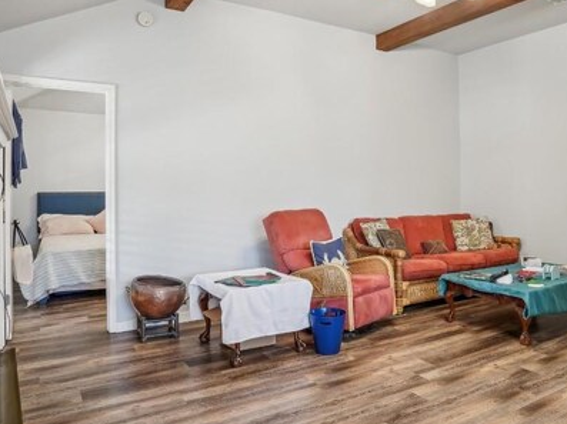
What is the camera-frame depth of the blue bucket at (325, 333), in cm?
355.7
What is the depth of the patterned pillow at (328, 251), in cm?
434.0
